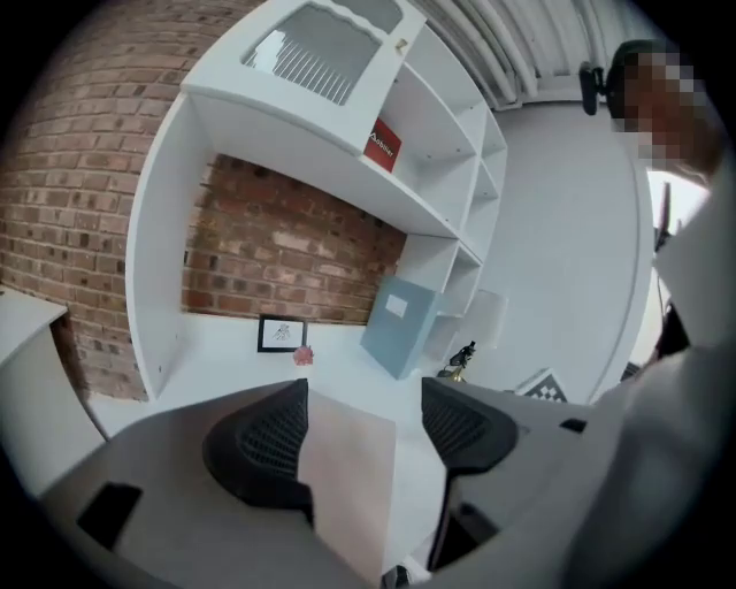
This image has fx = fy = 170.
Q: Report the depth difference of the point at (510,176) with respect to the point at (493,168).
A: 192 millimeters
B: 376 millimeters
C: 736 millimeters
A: A: 192 millimeters
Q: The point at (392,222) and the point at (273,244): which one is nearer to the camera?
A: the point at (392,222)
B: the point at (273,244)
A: B: the point at (273,244)
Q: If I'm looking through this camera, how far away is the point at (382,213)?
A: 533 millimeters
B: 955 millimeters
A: A: 533 millimeters
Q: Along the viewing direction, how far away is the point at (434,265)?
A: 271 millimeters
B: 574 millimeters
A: B: 574 millimeters
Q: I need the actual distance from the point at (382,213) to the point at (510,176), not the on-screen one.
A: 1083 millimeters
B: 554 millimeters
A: A: 1083 millimeters
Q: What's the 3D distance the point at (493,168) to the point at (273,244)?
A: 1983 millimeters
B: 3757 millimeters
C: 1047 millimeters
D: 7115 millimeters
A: C: 1047 millimeters
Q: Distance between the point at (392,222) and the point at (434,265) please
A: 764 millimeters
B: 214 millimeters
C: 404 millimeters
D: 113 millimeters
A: B: 214 millimeters
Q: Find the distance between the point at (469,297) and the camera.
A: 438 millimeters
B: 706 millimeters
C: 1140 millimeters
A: B: 706 millimeters
